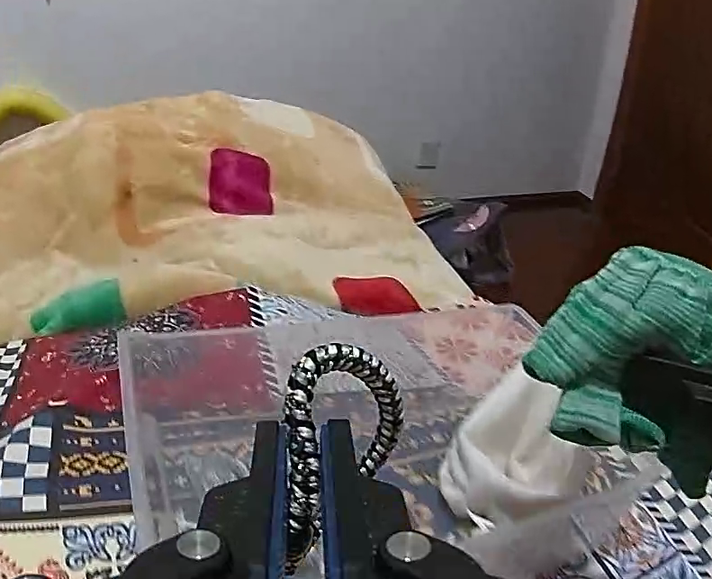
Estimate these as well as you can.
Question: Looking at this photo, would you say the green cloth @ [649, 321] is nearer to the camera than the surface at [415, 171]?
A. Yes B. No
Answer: A. Yes

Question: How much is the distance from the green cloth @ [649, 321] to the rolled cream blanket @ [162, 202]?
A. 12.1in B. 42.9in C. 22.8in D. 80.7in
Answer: C. 22.8in

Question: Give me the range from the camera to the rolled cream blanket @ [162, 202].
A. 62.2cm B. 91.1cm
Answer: A. 62.2cm

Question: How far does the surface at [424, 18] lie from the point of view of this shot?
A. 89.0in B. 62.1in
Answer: B. 62.1in

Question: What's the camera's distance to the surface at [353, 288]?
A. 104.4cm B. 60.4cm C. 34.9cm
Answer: B. 60.4cm

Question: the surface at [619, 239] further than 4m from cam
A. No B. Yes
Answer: A. No

